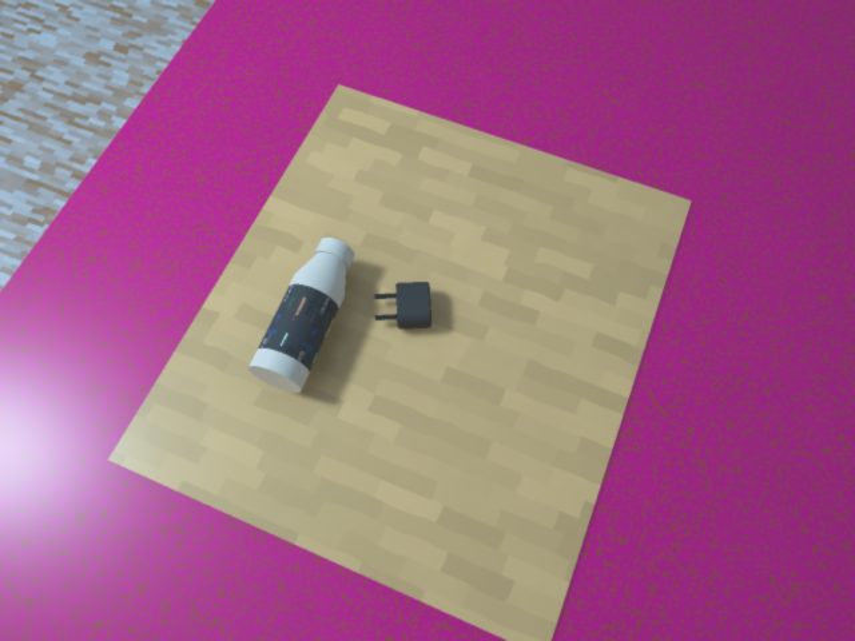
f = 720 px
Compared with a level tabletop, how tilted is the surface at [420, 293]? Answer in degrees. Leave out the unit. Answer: 0
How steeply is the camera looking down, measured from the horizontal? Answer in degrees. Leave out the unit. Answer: 65
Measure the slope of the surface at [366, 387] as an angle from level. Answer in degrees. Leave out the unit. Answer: 0
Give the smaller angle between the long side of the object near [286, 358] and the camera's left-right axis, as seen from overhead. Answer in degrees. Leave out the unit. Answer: 70
